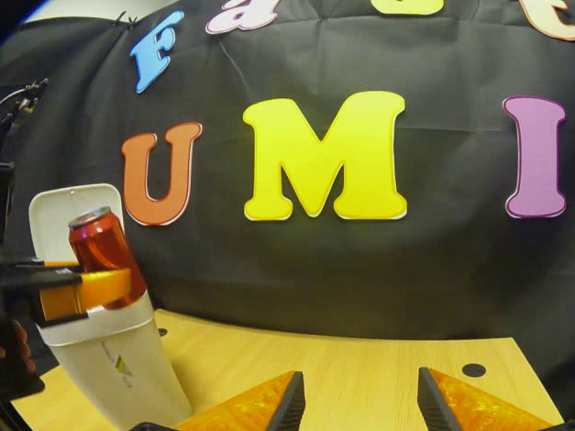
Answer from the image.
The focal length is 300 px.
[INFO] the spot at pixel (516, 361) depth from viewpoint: 41.9 cm
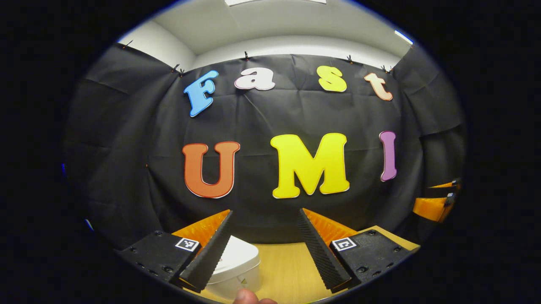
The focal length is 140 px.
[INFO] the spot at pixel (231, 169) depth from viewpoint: 55.6 cm
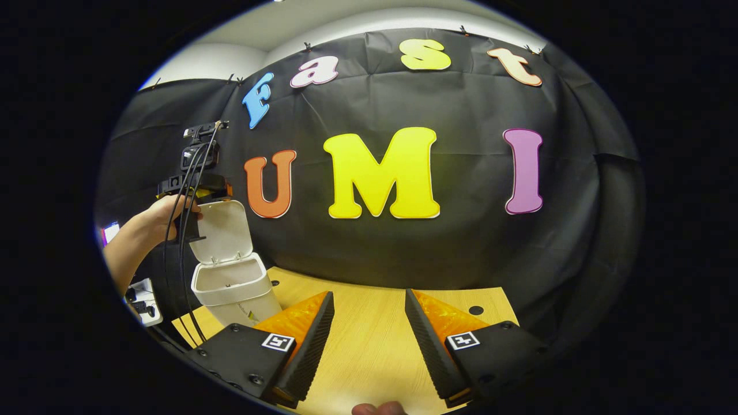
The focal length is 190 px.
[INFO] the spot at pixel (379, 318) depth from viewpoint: 50.8 cm
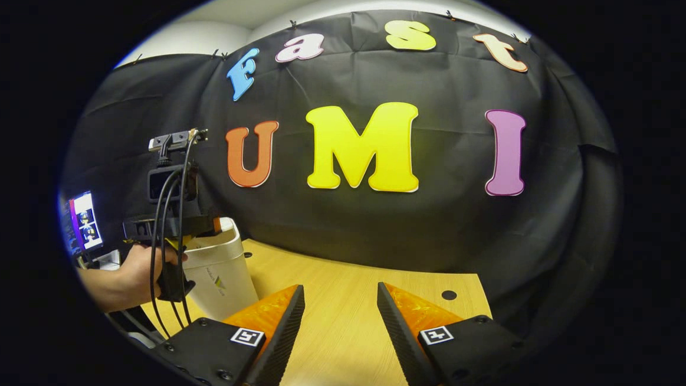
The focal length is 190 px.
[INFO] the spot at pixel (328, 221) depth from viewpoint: 64.2 cm
